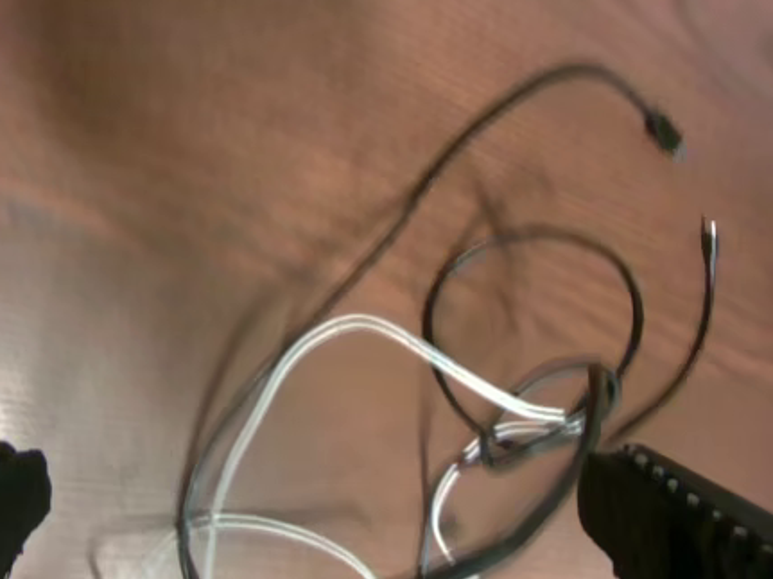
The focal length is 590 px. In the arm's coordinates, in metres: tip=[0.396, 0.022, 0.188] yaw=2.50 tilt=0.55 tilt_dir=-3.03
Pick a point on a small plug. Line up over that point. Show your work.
Small plug: at (662, 129)
Where the gripper would land: (145, 305)
Offset right in the picture: about 0.339 m
Offset up in the picture: about 0.104 m
Picture right, in the arm's axes = (cos(yaw), sin(yaw)) = (cos(2.50), sin(2.50)) = (-0.801, 0.598)
Picture up, in the arm's axes = (-sin(yaw), cos(yaw)) = (-0.598, -0.801)
Move = offset right * picture right + offset up * picture up = 0.339 * (-0.801, 0.598) + 0.104 * (-0.598, -0.801) = (-0.334, 0.119) m
Target = tip + move = (0.396, 0.022) + (-0.334, 0.119) = (0.062, 0.141) m
Distance to move = sqrt((-0.334)^2 + 0.119^2) = 0.355 m
Lined up to begin with (within 0.02 m)? 0.355 >= 0.02, so no
